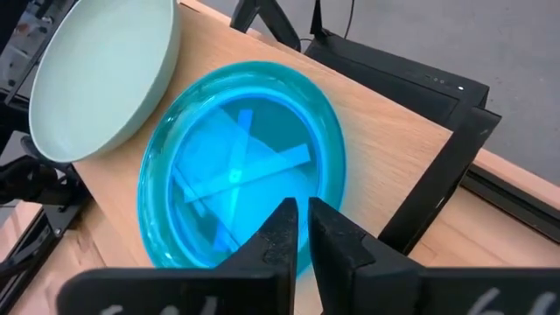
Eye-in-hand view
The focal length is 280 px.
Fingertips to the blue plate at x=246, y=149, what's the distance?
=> Around 3.7 inches.
